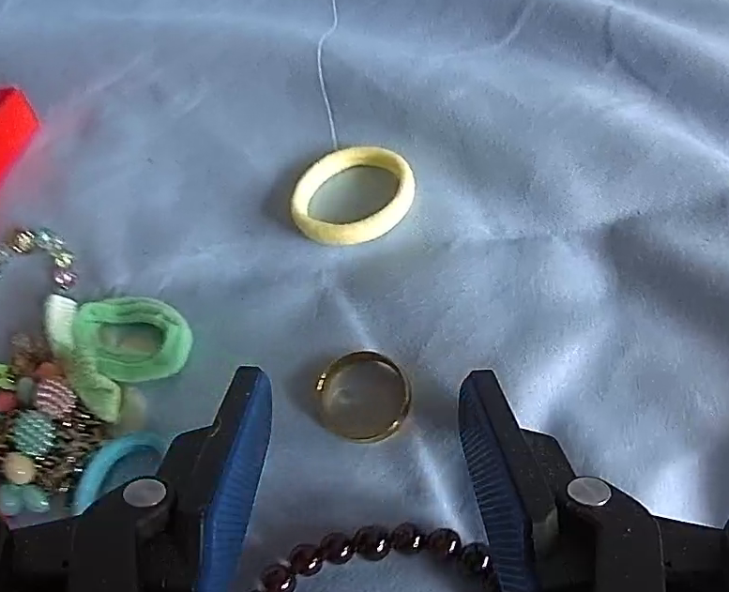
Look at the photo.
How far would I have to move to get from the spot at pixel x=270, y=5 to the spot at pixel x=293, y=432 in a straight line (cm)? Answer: approximately 20.1 centimetres
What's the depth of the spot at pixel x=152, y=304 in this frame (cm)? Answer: approximately 16.6 centimetres
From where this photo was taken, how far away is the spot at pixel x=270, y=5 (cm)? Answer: approximately 24.5 centimetres
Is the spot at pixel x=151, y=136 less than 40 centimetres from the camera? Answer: yes
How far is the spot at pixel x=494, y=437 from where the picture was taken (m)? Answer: approximately 0.097 metres
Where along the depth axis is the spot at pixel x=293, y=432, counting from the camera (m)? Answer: approximately 0.140 metres
